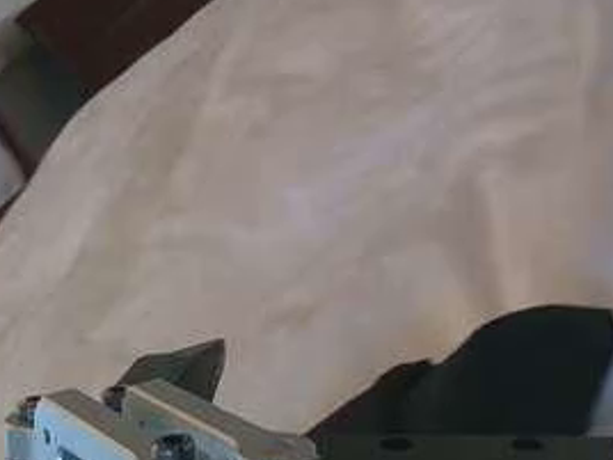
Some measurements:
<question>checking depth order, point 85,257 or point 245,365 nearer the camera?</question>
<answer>point 245,365</answer>
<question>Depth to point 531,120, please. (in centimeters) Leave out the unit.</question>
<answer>45.4</answer>
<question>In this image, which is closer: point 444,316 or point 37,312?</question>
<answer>point 444,316</answer>
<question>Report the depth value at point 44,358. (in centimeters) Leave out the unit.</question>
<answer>67.5</answer>
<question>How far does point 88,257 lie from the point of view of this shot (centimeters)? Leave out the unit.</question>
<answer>80.6</answer>
